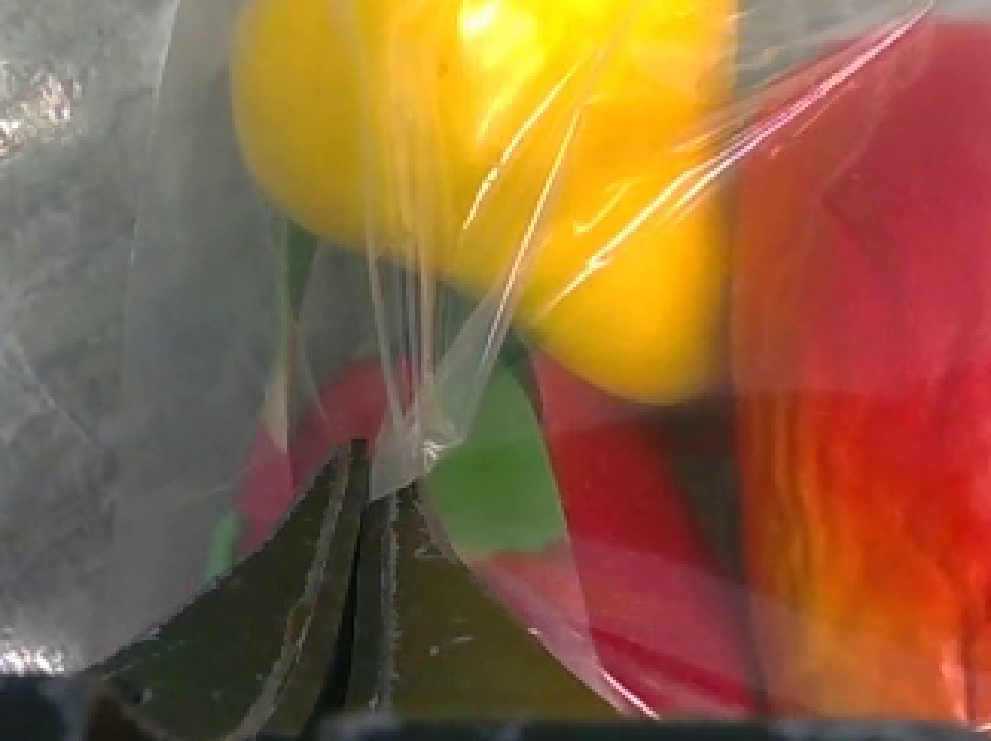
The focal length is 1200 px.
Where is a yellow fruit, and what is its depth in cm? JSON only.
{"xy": [483, 41], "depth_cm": 14.0}
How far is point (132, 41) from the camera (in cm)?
20.4
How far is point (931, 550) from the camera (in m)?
0.132
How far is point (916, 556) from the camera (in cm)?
13.2
